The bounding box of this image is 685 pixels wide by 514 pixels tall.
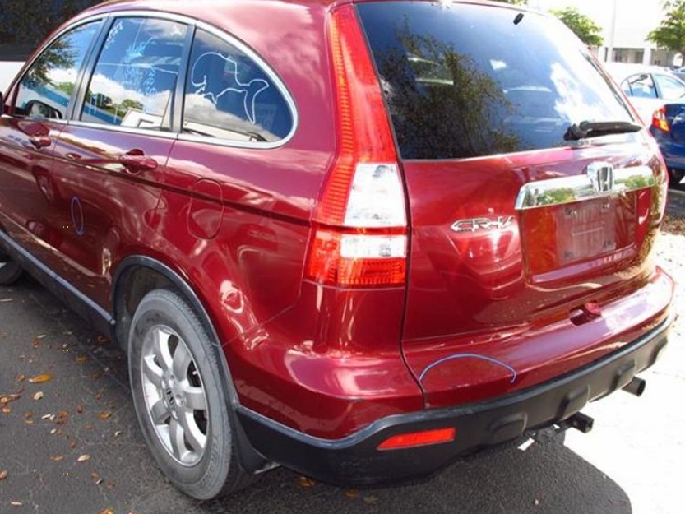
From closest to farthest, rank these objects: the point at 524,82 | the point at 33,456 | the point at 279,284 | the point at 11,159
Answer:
1. the point at 279,284
2. the point at 524,82
3. the point at 33,456
4. the point at 11,159

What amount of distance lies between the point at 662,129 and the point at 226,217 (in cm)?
710

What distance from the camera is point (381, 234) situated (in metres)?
1.97

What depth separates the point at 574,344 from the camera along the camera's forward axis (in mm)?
2322

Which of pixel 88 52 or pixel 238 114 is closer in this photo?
pixel 238 114

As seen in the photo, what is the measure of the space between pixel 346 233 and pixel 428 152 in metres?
0.36

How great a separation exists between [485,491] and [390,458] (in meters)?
1.03

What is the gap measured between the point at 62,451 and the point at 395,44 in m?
2.19

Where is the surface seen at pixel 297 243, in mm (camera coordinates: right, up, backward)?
(-131, 41, -2028)

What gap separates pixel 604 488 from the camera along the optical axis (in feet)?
9.51

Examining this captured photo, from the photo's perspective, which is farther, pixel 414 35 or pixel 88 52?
pixel 88 52

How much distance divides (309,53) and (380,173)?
0.48 m

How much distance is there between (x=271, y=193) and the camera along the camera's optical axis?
6.91 feet

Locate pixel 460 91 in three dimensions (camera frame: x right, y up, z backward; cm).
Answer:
(38, 53, -226)

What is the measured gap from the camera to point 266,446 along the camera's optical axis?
7.23 ft

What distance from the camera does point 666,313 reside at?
8.97ft

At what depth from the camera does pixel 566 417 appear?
7.68ft

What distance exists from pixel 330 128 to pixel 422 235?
0.41 meters

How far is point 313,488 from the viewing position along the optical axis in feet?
9.34

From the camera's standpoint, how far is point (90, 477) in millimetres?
2835

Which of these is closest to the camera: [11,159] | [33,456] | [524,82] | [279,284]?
[279,284]

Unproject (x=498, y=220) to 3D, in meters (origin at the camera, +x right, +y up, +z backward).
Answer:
(0.47, 0.11, -2.12)

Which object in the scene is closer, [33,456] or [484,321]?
[484,321]
